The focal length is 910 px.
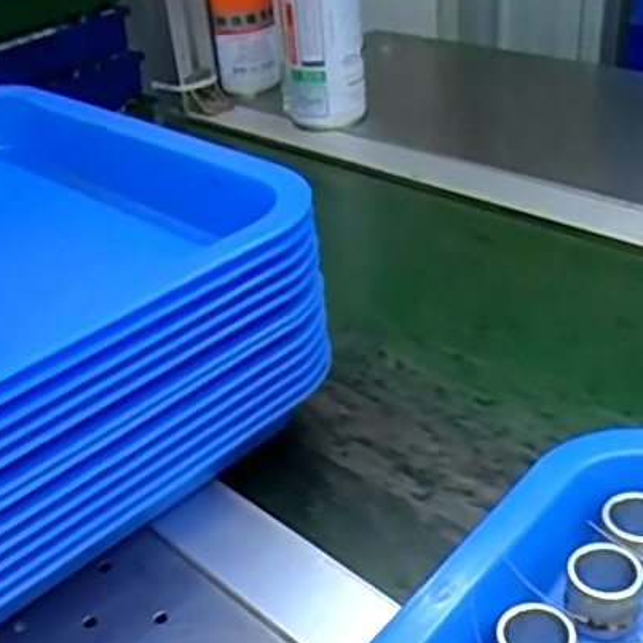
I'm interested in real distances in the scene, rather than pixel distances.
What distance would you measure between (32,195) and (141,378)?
277 millimetres

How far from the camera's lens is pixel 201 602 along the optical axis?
34.4 centimetres

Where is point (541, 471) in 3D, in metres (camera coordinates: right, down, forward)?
(0.081, 0.056, 0.333)

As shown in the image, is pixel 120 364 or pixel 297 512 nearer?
pixel 120 364

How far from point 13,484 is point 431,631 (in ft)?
0.48

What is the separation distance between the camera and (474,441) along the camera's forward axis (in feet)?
1.37

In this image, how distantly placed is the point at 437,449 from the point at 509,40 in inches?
68.25

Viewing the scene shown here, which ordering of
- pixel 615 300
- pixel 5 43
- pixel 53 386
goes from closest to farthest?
pixel 53 386
pixel 615 300
pixel 5 43

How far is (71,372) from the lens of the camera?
0.30m

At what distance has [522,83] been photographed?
1.96 metres

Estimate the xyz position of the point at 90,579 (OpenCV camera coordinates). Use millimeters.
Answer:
(-93, 104, 356)

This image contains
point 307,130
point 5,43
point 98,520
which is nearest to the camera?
point 98,520

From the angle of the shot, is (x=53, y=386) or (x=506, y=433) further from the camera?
(x=506, y=433)

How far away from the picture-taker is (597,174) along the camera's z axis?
2.07m

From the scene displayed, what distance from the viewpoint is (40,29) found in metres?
1.53

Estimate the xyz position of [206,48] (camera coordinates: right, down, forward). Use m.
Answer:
(-0.100, -0.233, 0.811)

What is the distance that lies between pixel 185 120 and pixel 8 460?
0.58 meters

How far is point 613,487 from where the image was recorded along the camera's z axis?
32.9cm

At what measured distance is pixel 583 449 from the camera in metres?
0.34

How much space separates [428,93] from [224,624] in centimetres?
171.6

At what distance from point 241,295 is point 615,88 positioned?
5.791ft

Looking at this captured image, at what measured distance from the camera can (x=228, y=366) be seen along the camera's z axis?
35.5cm

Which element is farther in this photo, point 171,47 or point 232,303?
point 171,47
